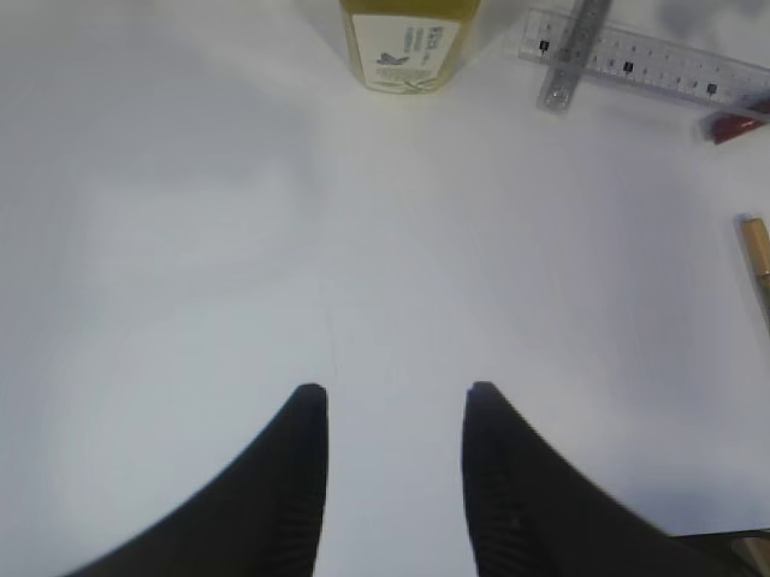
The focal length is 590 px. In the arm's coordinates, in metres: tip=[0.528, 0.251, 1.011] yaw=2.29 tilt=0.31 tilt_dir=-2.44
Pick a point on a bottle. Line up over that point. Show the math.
Bottle: pixel (404, 42)
Going straight down, the gripper lands at: (387, 297)
Offset right in the picture ~ 0.006 m
Offset up in the picture ~ 0.124 m
Picture right, in the arm's axes = (cos(yaw), sin(yaw)) = (cos(2.29), sin(2.29)) = (-0.659, 0.752)
Picture up, in the arm's axes = (-sin(yaw), cos(yaw)) = (-0.752, -0.659)
Move = offset right * picture right + offset up * picture up = 0.006 * (-0.659, 0.752) + 0.124 * (-0.752, -0.659) = (-0.097, -0.077) m
Target = tip + move = (0.528, 0.251) + (-0.097, -0.077) = (0.431, 0.174) m
Length of the move = sqrt((-0.097)**2 + (-0.077)**2) = 0.124 m
Lined up before moving (within 0.02 m)? 0.124 >= 0.02, so no
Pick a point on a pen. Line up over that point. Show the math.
Pen: pixel (752, 227)
Going straight down, the gripper lands at: (387, 297)
Offset right in the picture ~ 0.215 m
Offset up in the picture ~ 0.045 m
Picture right, in the arm's axes = (cos(yaw), sin(yaw)) = (cos(2.29), sin(2.29)) = (-0.659, 0.752)
Picture up, in the arm's axes = (-sin(yaw), cos(yaw)) = (-0.752, -0.659)
Move = offset right * picture right + offset up * picture up = 0.215 * (-0.659, 0.752) + 0.045 * (-0.752, -0.659) = (-0.176, 0.132) m
Target = tip + move = (0.528, 0.251) + (-0.176, 0.132) = (0.352, 0.383) m
Length of the move = sqrt((-0.176)**2 + 0.132**2) = 0.220 m
Lined up before moving (within 0.02 m)? 0.220 >= 0.02, so no
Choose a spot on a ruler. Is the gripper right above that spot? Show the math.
Ruler: pixel (651, 65)
Going straight down, the gripper lands at: (387, 297)
Offset right in the picture ~ 0.156 m
Offset up in the picture ~ 0.141 m
Picture right, in the arm's axes = (cos(yaw), sin(yaw)) = (cos(2.29), sin(2.29)) = (-0.659, 0.752)
Picture up, in the arm's axes = (-sin(yaw), cos(yaw)) = (-0.752, -0.659)
Move = offset right * picture right + offset up * picture up = 0.156 * (-0.659, 0.752) + 0.141 * (-0.752, -0.659) = (-0.209, 0.024) m
Target = tip + move = (0.528, 0.251) + (-0.209, 0.024) = (0.319, 0.275) m
Length of the move = sqrt((-0.209)**2 + 0.024**2) = 0.210 m
Lined up (within 0.02 m)? 0.210 >= 0.02, so no
